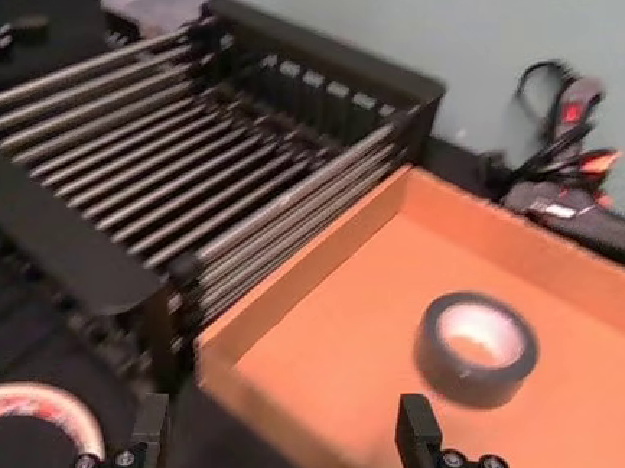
[request] the surface at (x=485, y=317) further from lens than the surface at (x=588, y=204)
Return JSON.
[reply] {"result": false}
[request] Distance from the surface at (x=88, y=119) to the surface at (x=617, y=373)? I need it in inches. Return JSON.
[reply] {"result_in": 15.3}
[request] How far does the surface at (x=412, y=315) lie from the point of view of this shot? I need it in inches. Return JSON.
[reply] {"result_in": 13.6}
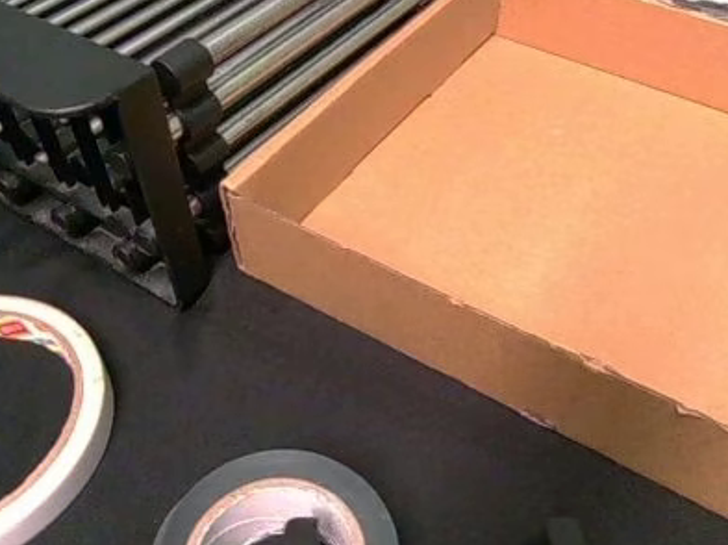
[request] the black box located at (x=34, y=38) further from lens than the surface at (x=410, y=110)
Return JSON.
[reply] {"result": false}
[request] Distance from the surface at (x=410, y=110) to the surface at (x=521, y=132)? I need it in inches. Return JSON.
[reply] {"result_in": 2.0}
[request] How far does the surface at (x=206, y=206) lie from the point of view of this shot? I need it in inches. Return JSON.
[reply] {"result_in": 9.8}
